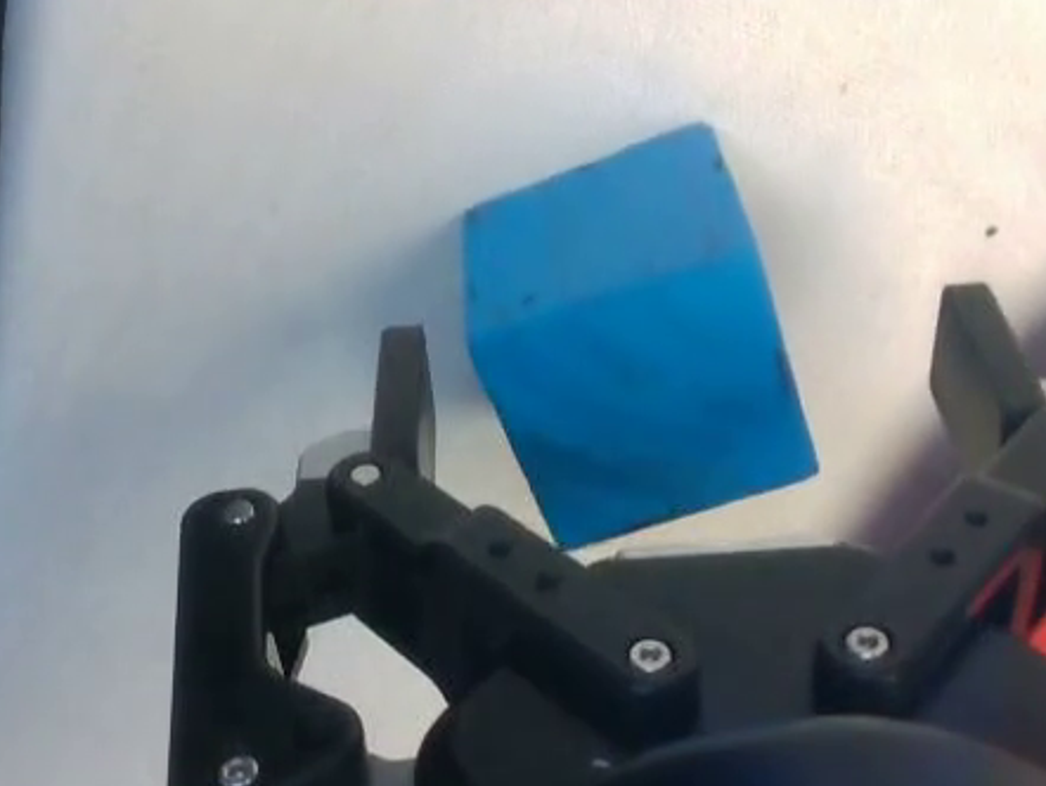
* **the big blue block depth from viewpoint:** 23.5 centimetres
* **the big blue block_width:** 4.9 centimetres
